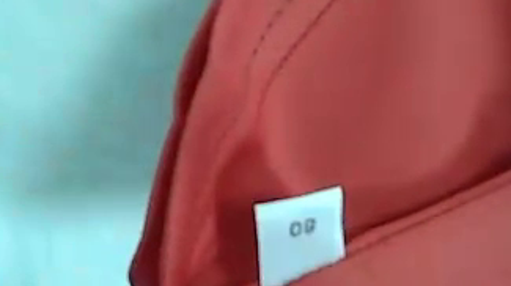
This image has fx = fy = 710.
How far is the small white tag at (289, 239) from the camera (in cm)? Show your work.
Actual size ≈ 2.0 cm
Endpoints: (258, 242), (343, 236)
Size in pixels = √((343 - 258)² + (242 - 236)²) = 85 px
Distance = focal length × actual size / size in pixels = 710 × 2.0 / 85 = 16.7 cm
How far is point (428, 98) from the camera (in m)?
0.152
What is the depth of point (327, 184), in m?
0.158
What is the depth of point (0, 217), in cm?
17.2
